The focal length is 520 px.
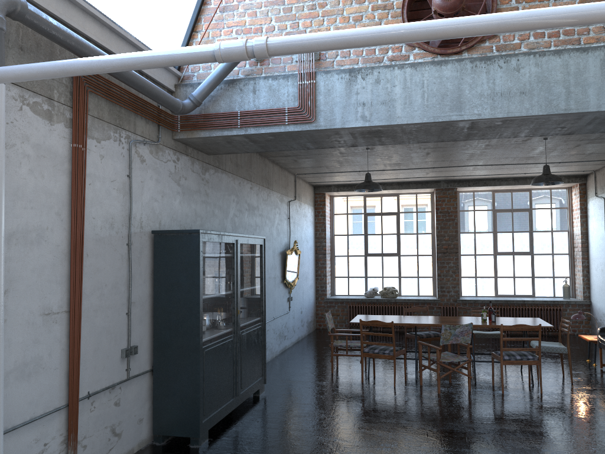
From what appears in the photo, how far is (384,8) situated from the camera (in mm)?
5914

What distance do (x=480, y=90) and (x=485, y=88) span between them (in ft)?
0.17

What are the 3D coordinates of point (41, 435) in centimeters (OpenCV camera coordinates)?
(-204, 162, 408)

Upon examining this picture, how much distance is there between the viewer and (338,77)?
19.3ft

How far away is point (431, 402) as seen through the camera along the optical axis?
7.10 metres

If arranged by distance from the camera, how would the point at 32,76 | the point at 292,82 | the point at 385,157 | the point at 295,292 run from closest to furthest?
the point at 32,76 → the point at 292,82 → the point at 385,157 → the point at 295,292

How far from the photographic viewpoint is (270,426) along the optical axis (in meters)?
6.16

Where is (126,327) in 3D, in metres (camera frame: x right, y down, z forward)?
(-1.77, 1.01, 5.27)

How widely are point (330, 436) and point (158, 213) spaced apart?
10.3ft

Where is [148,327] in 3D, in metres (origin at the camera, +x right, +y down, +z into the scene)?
(-1.68, 1.09, 5.68)

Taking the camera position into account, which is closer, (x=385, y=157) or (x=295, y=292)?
(x=385, y=157)

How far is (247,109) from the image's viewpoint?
6.12 meters

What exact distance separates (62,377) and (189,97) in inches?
129

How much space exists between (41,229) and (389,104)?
367cm

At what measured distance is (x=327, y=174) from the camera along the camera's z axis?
40.3 ft

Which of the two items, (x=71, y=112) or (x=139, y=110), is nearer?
(x=71, y=112)

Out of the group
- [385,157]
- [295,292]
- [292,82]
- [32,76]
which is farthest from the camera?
[295,292]

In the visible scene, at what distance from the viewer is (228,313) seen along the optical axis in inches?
255

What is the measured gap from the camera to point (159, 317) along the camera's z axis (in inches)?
223

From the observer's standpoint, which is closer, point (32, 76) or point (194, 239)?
point (32, 76)

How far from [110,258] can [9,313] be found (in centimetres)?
131

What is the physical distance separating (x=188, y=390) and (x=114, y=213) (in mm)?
2013

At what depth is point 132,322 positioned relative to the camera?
17.6ft
